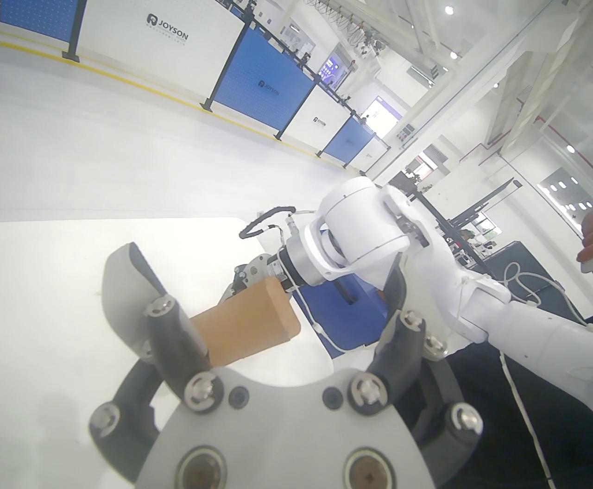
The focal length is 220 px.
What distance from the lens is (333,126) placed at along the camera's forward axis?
169.70 inches

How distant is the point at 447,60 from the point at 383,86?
1.584 meters

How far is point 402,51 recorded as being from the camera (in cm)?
467.2

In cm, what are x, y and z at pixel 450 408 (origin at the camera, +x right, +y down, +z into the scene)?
(5.0, 5.0, 6.4)

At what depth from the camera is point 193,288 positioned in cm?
52.6

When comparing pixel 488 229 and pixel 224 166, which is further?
pixel 488 229

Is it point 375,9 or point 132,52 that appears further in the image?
point 375,9

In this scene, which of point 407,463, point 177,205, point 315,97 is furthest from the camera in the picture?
point 315,97

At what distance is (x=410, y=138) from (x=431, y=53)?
1.750 metres

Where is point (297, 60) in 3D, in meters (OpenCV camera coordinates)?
(0.136, -2.586, 3.025)

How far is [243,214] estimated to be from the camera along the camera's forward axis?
2032 mm

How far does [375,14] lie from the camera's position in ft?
13.930

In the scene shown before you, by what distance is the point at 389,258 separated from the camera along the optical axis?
237 mm

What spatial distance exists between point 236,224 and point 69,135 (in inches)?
61.02

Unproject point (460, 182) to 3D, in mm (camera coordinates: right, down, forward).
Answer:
(4647, -1663, 5780)

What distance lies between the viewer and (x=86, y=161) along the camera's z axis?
4.409 feet

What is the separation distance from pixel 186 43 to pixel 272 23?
2.469 metres

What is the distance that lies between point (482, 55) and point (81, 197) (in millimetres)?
6474

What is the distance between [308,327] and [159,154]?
1901mm

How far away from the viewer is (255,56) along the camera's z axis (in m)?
2.679

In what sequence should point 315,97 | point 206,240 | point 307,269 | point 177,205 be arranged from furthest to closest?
point 315,97 > point 177,205 > point 206,240 > point 307,269

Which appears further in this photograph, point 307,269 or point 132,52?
point 132,52

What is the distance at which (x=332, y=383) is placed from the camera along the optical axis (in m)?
0.061
